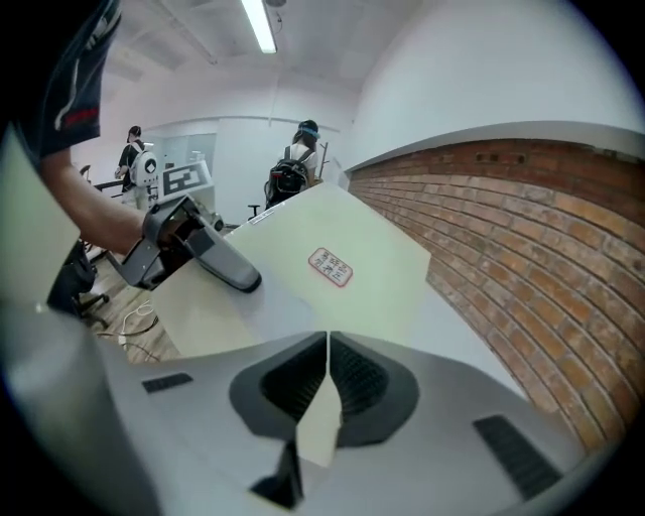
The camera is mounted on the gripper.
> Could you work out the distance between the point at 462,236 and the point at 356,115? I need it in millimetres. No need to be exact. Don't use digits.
Two thousand eight hundred fifty-one millimetres.
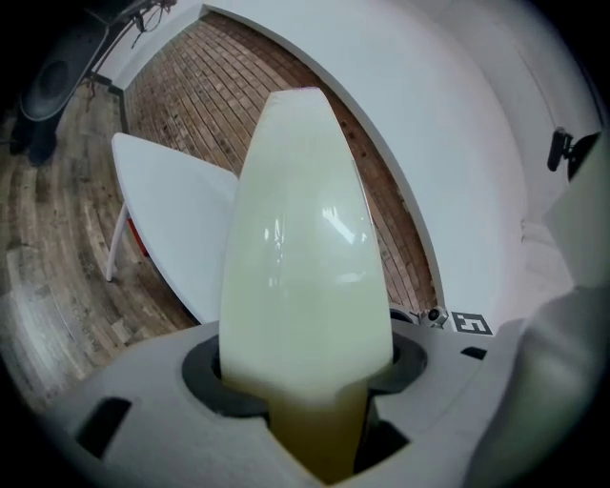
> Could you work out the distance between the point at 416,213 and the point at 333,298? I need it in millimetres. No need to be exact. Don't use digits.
Eight hundred six millimetres.
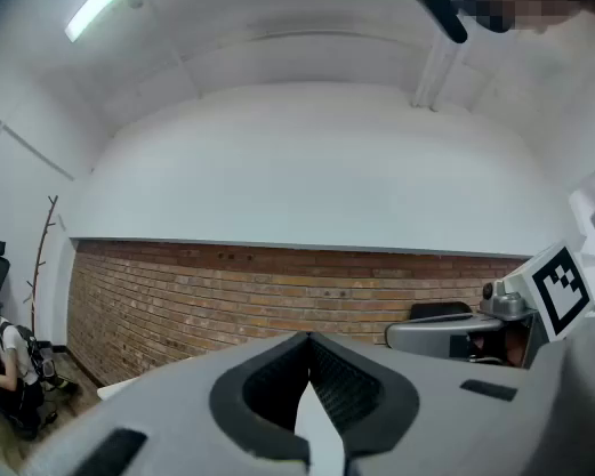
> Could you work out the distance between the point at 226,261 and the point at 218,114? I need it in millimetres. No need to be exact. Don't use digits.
One thousand three hundred twenty-five millimetres.
